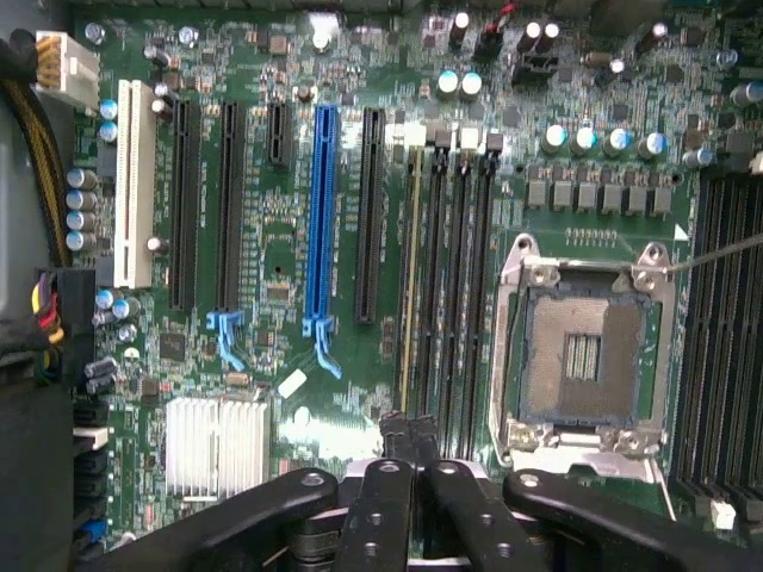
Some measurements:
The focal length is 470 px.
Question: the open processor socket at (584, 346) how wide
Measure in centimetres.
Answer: roughly 7.8 centimetres

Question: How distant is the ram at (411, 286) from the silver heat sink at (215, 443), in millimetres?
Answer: roughly 111 millimetres

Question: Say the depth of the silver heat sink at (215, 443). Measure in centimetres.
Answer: roughly 20.6 centimetres

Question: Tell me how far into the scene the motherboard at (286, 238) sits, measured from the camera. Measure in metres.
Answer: roughly 0.209 metres

